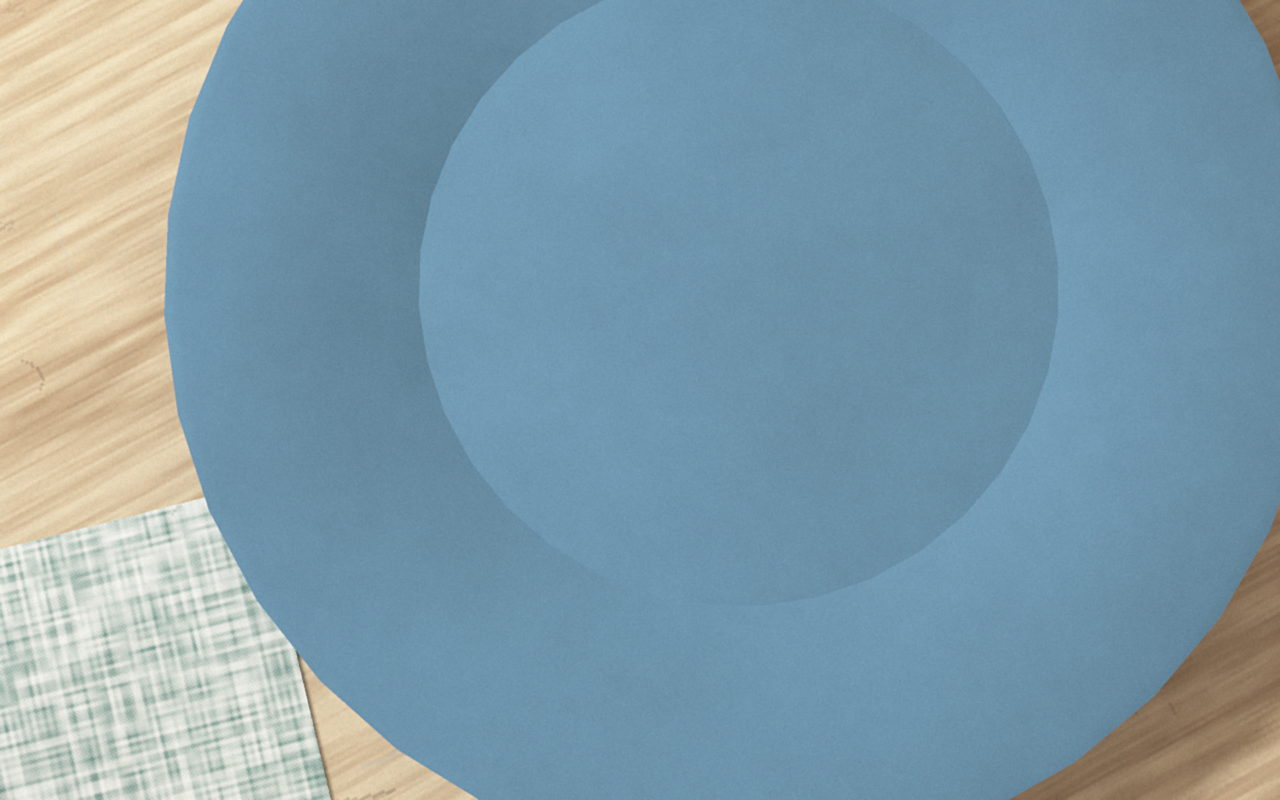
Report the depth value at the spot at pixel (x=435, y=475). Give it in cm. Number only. 33.3
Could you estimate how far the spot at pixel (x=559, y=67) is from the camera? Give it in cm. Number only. 34.1
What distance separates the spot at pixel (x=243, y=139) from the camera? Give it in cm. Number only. 32.9
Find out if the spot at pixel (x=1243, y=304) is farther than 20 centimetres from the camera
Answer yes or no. Yes.
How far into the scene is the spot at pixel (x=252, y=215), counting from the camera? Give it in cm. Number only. 32.9
